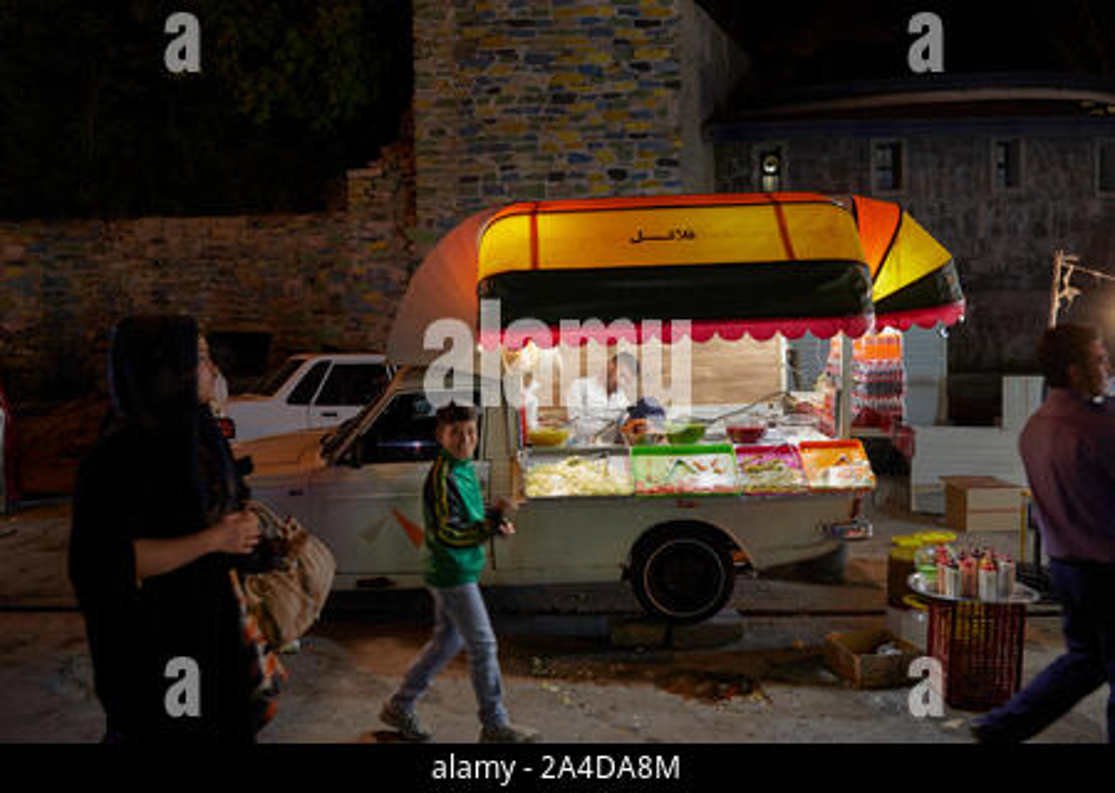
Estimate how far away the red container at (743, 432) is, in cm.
795.3
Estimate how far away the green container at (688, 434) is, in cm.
782.4
